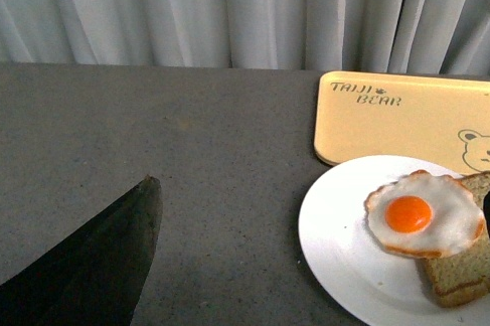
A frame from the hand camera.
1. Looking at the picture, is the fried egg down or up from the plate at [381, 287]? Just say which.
up
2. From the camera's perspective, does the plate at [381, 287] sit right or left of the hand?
right
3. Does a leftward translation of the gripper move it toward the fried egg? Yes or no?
no
